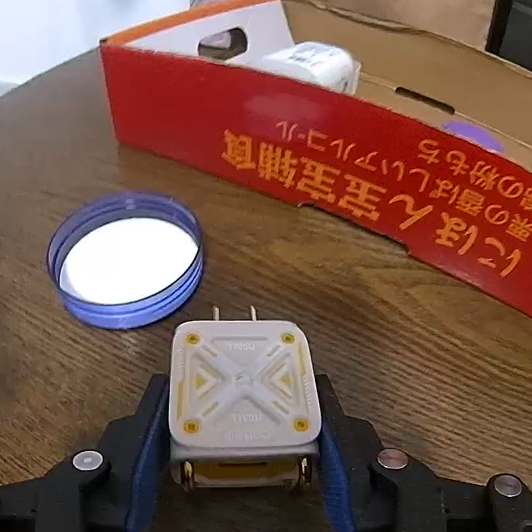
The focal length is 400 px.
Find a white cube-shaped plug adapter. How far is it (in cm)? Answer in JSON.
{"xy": [244, 398], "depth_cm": 9.8}
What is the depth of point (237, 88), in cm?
16.5
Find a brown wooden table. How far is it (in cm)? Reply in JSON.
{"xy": [442, 424], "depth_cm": 12.7}
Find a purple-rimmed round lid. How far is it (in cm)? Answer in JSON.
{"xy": [126, 267], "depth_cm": 16.7}
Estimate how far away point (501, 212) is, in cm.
13.4
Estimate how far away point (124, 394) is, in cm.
13.3
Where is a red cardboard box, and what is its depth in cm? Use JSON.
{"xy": [377, 176], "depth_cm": 15.9}
